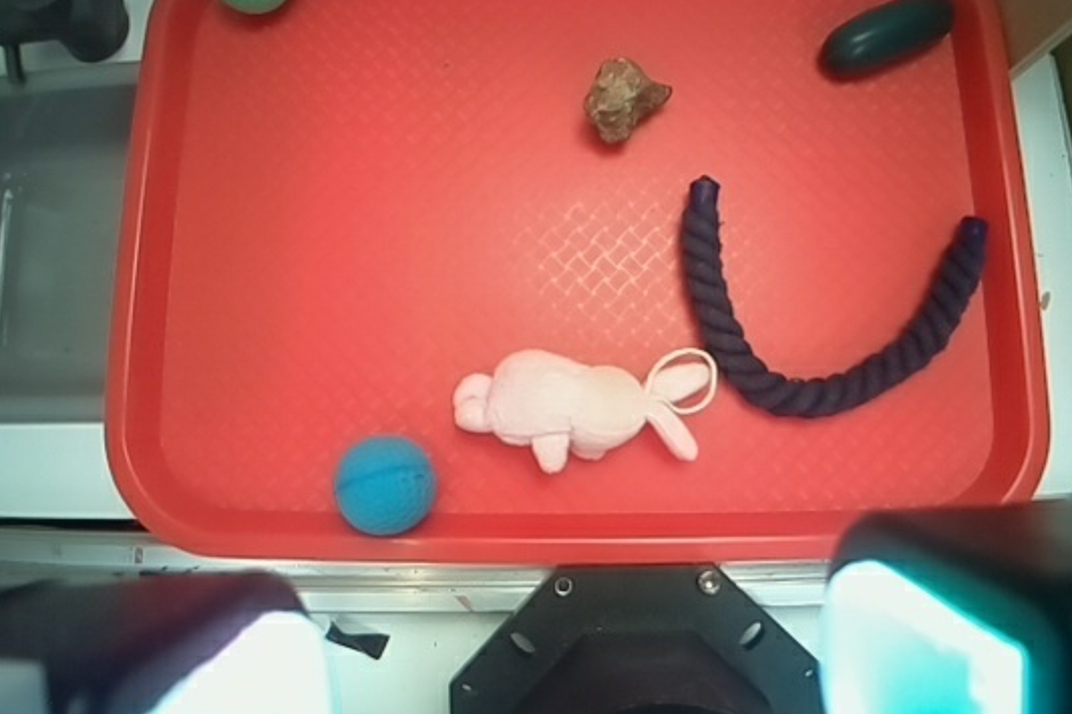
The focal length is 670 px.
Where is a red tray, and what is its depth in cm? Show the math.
Location: (377, 214)
Opposite edges: (121, 237), (1028, 237)
Size in pixels = 1028 - 121 = 907 px
True size: about 40.7 cm
Depth = focal length * true size / size in pixels = 670 * 40.7 / 907 = 30.1 cm
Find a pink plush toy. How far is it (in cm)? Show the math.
Location: (568, 409)
Opposite edges: (455, 413), (698, 410)
Size in pixels = sqrt((698 - 455)^2 + (413 - 410)^2) = 243 px
True size: about 10.2 cm
Depth = focal length * true size / size in pixels = 670 * 10.2 / 243 = 28.1 cm
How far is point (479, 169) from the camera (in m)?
0.30
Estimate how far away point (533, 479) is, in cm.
28.7
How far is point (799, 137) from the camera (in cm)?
30.9
